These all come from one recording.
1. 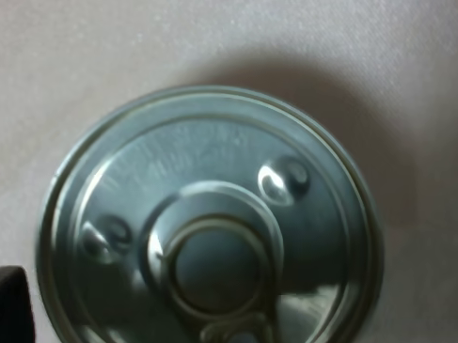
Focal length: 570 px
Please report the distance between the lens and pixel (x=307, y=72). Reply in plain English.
It's roughly 14.2 cm from the lens.
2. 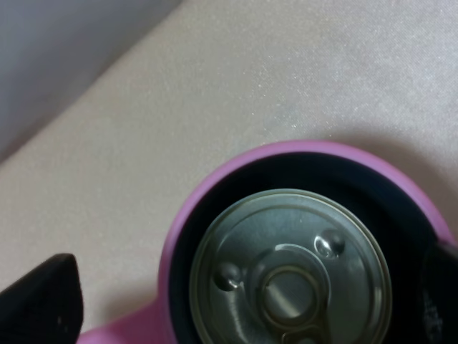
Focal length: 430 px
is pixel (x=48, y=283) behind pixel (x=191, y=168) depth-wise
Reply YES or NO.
NO.
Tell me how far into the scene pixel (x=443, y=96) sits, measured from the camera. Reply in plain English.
Somewhere near 17.7 cm.
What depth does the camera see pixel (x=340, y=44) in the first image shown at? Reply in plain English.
I'd estimate 14.2 cm.
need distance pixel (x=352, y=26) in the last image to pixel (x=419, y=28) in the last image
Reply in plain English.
~2.7 cm
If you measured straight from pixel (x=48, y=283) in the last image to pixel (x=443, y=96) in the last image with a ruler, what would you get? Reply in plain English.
Straight line: 15.9 cm.
